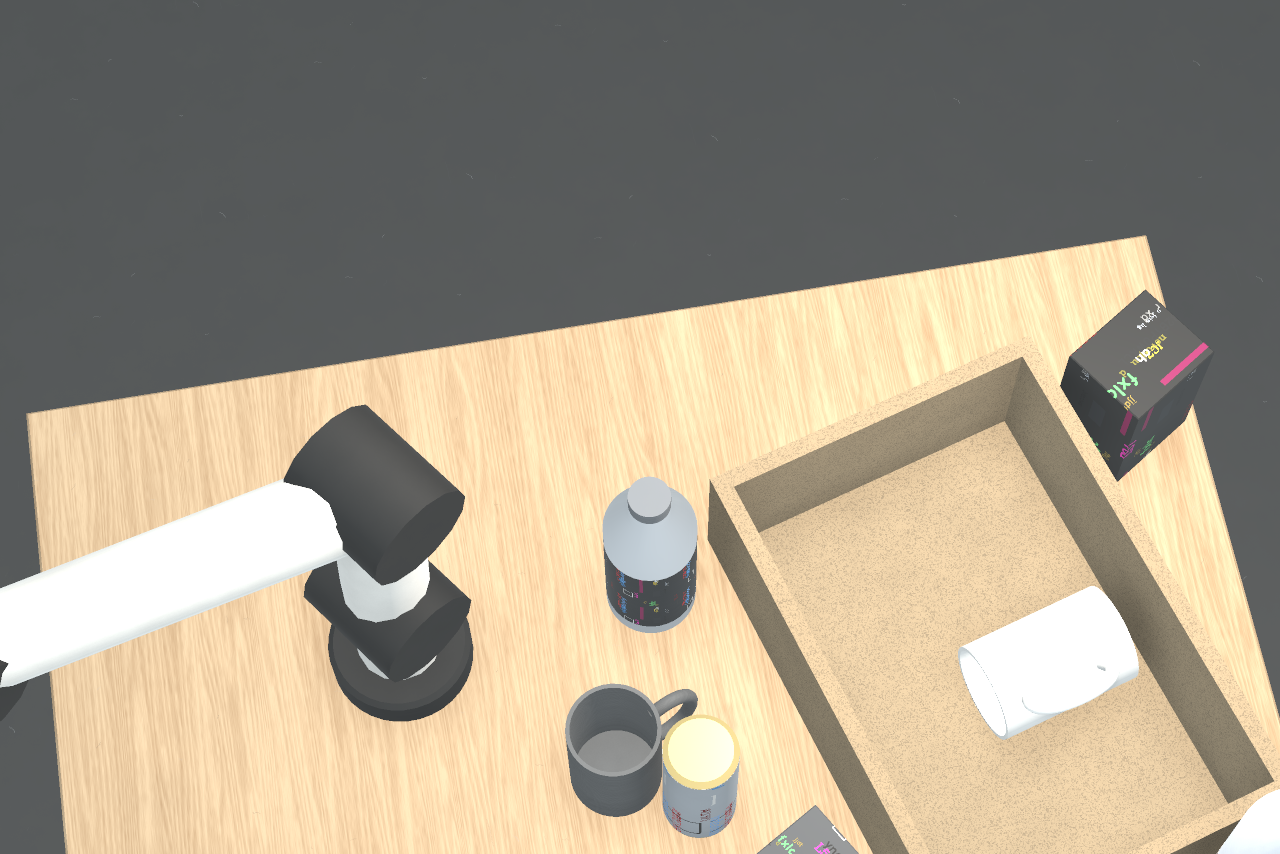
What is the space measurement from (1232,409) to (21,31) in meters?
1.360

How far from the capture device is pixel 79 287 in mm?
2869

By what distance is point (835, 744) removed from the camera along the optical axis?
1.929 meters

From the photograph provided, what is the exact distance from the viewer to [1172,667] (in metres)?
1.967

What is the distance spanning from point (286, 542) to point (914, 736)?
1.719 ft

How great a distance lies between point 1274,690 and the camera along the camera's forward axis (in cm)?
268.0

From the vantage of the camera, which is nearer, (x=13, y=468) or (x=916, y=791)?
(x=916, y=791)

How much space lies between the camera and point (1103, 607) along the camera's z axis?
1963 millimetres

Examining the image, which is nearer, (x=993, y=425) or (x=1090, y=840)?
(x=1090, y=840)

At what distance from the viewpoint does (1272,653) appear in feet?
8.843

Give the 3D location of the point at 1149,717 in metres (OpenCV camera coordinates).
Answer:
(0.373, 0.212, 2.004)

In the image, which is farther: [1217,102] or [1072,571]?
[1217,102]

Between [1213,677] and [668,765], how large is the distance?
1.255 feet

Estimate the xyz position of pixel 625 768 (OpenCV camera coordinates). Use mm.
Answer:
(-11, 248, 1992)

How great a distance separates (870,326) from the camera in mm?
2136

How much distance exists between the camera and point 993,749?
199.6 cm

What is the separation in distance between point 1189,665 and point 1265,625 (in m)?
0.811
